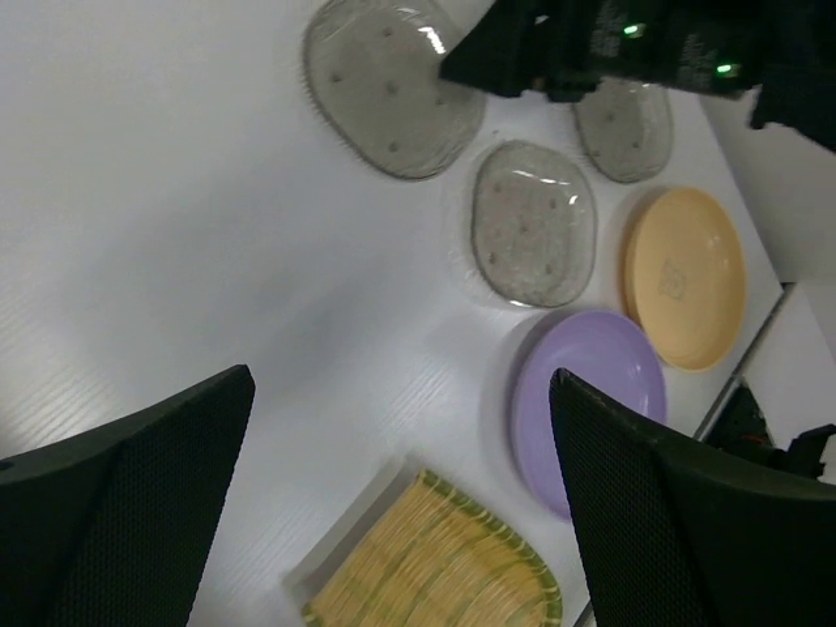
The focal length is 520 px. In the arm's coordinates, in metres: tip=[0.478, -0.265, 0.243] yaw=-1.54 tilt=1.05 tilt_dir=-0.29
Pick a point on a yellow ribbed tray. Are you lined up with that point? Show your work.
Yellow ribbed tray: pixel (438, 562)
Where the gripper would land, going straight down: (249, 365)
Error right in the image ≈ 0.146 m
Error up in the image ≈ -0.154 m
Image right, in the arm's axes = (cos(yaw), sin(yaw)) = (cos(-1.54), sin(-1.54)) = (0.031, -1.000)
Image up, in the arm's axes = (-sin(yaw), cos(yaw)) = (1.000, 0.031)
Move = error right * image right + error up * image up = 0.146 * (0.031, -1.000) + (-0.154) * (1.000, 0.031) = (-0.149, -0.151) m
Goal = tip + move = (0.478, -0.265) + (-0.149, -0.151) = (0.329, -0.416) m
Distance to move = sqrt((-0.149)^2 + (-0.151)^2) = 0.212 m
Lined up (within 0.02 m)? 0.212 >= 0.02, so no
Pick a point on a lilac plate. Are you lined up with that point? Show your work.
Lilac plate: pixel (604, 353)
Where the gripper would land, going straight down: (249, 365)
Error right in the image ≈ 0.331 m
Error up in the image ≈ 0.012 m
Image right, in the arm's axes = (cos(yaw), sin(yaw)) = (cos(-1.54), sin(-1.54)) = (0.031, -1.000)
Image up, in the arm's axes = (-sin(yaw), cos(yaw)) = (1.000, 0.031)
Move = error right * image right + error up * image up = 0.331 * (0.031, -1.000) + 0.012 * (1.000, 0.031) = (0.022, -0.331) m
Goal = tip + move = (0.478, -0.265) + (0.022, -0.331) = (0.500, -0.596) m
Distance to move = sqrt(0.022^2 + (-0.331)^2) = 0.332 m
Lined up (within 0.02 m)? 0.332 >= 0.02, so no
